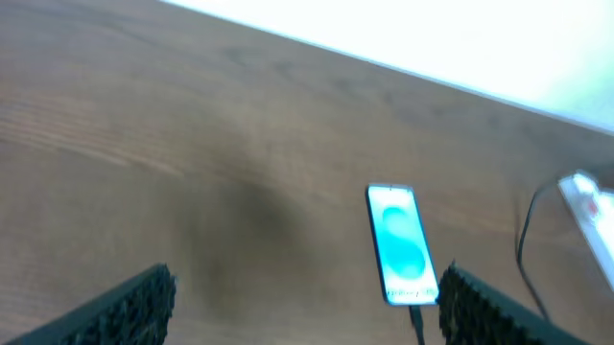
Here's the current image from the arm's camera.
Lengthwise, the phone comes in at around 165 millimetres.
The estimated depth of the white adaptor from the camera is 515 millimetres.
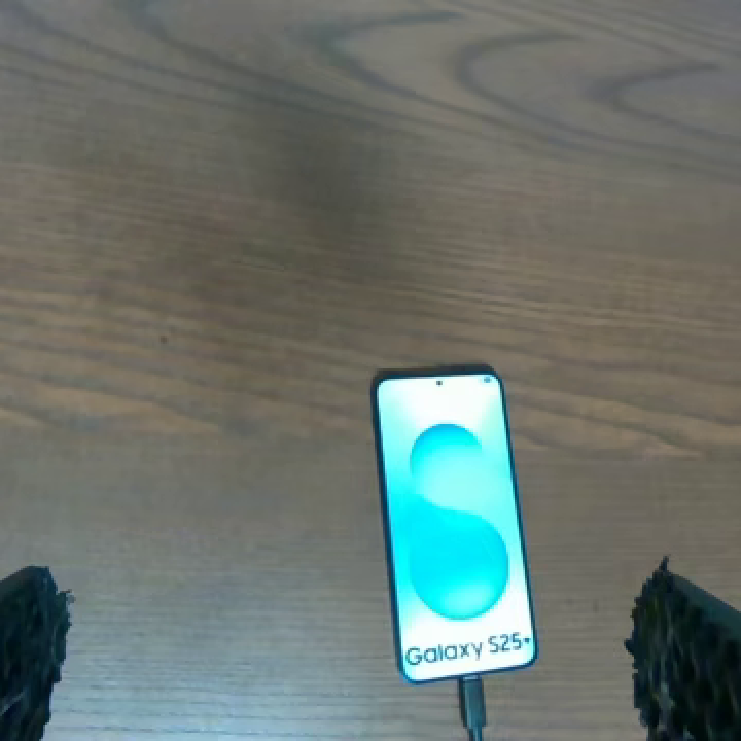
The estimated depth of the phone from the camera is 349 millimetres.
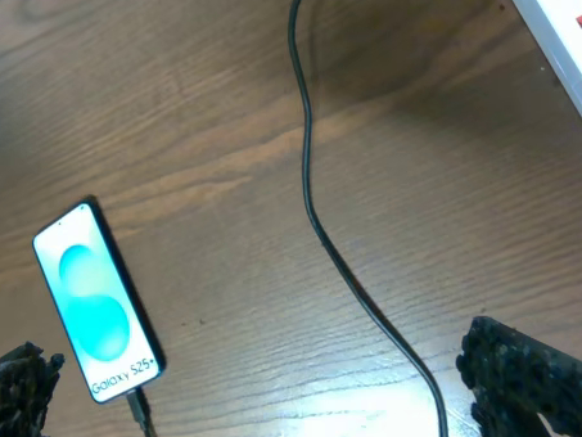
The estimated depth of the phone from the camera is 339 millimetres.
